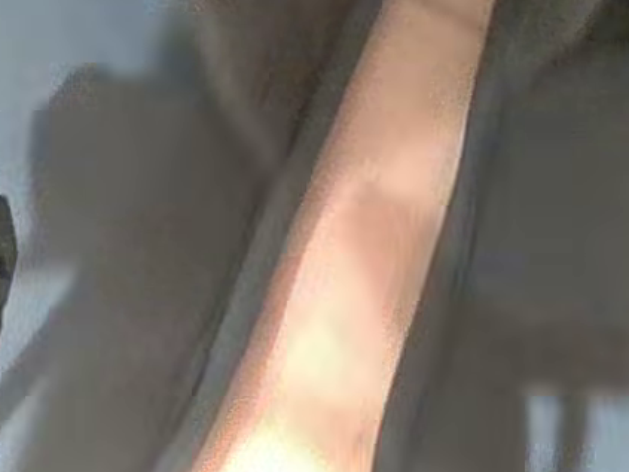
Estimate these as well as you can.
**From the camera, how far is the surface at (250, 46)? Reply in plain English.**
Relative to the camera, the surface at (250, 46) sits at a depth of 17.6 cm.

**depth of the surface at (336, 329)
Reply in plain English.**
The surface at (336, 329) sits 19.5 cm from the camera.

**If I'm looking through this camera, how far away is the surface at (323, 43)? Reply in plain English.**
The surface at (323, 43) has a depth from the camera of 18.1 cm.

